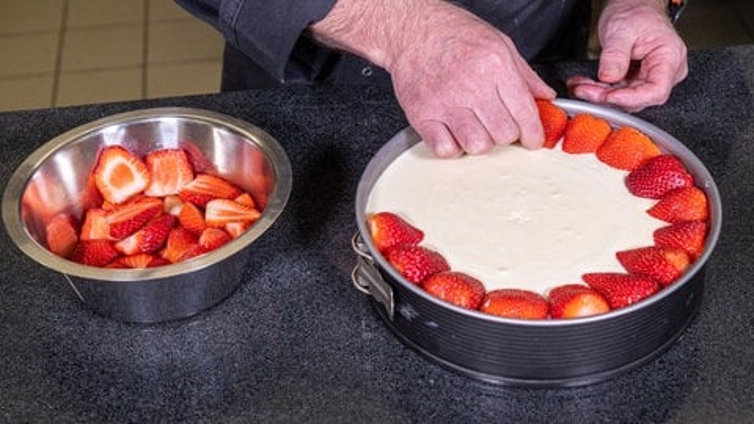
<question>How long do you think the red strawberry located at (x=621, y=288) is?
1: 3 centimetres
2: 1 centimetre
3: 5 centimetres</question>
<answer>3</answer>
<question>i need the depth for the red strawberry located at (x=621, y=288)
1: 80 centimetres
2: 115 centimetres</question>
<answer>2</answer>
